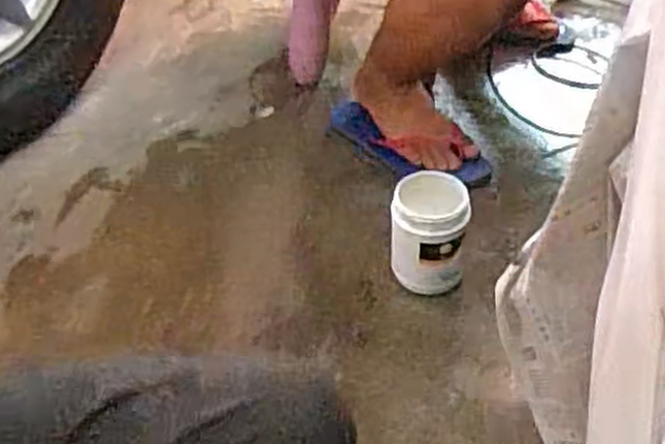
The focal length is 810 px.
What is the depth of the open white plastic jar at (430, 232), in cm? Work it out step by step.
Opposite edges: (430, 170), (430, 296)
True size: about 16.2 cm
Size in pixels = 296 - 170 = 126 px
Distance = focal length * true size / size in pixels = 810 * 16.2 / 126 = 104.1 cm
